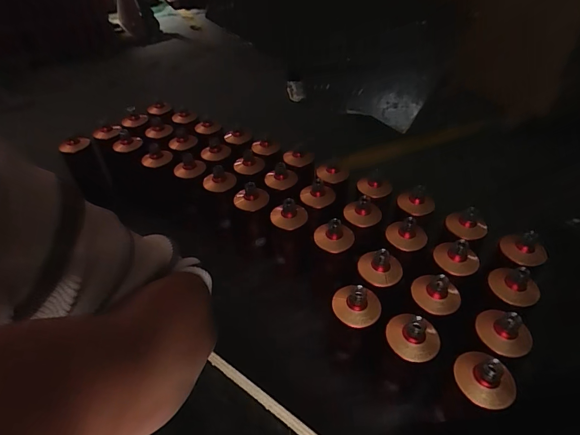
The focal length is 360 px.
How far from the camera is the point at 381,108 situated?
6.119 feet

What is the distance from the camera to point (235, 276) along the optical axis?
0.863 meters

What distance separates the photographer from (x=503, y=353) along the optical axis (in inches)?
21.20

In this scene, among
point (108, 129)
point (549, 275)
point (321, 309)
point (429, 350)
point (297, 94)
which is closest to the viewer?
point (429, 350)

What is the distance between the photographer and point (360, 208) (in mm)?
752

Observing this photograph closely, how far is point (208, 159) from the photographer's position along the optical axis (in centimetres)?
95.6

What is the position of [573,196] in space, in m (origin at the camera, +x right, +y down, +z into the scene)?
(1.282, -0.093, 1.620)

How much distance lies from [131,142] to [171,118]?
0.156m

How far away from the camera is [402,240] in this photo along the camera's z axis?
2.309 feet

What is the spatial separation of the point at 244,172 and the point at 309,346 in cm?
45.2

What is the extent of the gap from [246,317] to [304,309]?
13.7 centimetres

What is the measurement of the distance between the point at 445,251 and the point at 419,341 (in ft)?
0.670

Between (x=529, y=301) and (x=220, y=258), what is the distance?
641 millimetres

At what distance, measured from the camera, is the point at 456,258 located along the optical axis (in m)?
0.658

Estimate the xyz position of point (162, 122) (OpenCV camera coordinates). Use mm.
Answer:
(-397, -295, 1108)

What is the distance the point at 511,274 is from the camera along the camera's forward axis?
0.618 metres

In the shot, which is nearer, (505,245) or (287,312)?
(505,245)

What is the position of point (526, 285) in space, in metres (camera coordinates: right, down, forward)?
(0.399, 0.115, 0.604)

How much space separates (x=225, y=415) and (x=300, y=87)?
2.091 metres

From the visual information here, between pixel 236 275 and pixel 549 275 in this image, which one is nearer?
pixel 236 275

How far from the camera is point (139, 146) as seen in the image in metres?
1.022

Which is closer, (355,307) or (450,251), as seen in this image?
(355,307)

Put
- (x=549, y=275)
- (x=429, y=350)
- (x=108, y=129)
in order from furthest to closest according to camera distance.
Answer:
(x=549, y=275)
(x=108, y=129)
(x=429, y=350)
